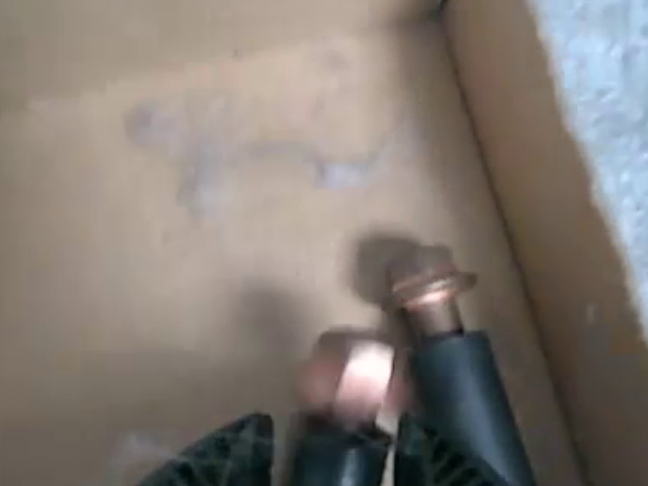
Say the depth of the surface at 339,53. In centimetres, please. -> 18.9
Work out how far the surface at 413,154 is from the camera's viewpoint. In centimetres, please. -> 17.9
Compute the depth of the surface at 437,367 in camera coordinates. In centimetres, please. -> 14.8
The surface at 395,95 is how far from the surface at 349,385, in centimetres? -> 8.6
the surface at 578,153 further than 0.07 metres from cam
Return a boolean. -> True
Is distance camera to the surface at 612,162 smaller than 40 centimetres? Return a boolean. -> True
